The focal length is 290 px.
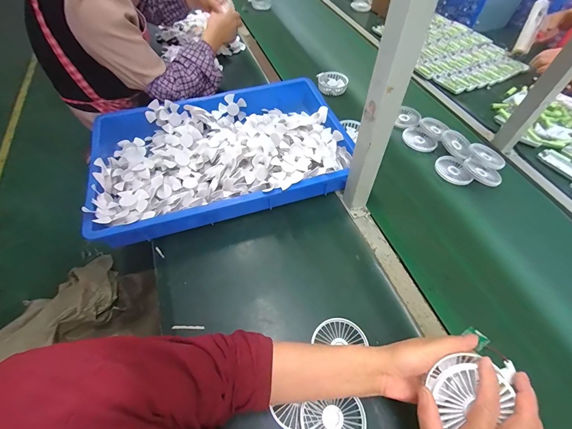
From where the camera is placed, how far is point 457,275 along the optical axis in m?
0.641

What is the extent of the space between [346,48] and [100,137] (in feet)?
3.686

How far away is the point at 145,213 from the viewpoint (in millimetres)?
549

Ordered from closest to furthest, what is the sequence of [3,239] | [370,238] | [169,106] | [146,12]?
[370,238]
[169,106]
[146,12]
[3,239]

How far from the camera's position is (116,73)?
2.582ft

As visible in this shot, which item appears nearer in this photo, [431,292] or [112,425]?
[112,425]

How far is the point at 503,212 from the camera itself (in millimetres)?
626

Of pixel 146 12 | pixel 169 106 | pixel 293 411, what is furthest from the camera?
pixel 146 12

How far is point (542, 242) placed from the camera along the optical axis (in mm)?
573

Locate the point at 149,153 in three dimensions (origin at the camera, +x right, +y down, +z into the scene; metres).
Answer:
(-0.335, -0.150, 0.706)

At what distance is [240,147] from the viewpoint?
0.607 m

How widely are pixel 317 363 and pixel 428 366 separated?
130 millimetres

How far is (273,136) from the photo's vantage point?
63.0cm

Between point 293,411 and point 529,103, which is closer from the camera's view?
point 293,411

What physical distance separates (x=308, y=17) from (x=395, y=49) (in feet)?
3.829

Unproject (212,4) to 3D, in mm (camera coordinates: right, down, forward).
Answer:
(-236, -673, 920)

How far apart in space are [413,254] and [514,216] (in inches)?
8.56

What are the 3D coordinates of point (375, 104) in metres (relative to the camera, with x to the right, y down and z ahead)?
(0.135, -0.166, 0.432)

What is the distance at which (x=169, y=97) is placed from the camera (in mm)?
781

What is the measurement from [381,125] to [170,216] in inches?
15.72

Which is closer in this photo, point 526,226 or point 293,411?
point 293,411

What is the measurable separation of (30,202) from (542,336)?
198.1cm

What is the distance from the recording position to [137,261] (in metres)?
1.351
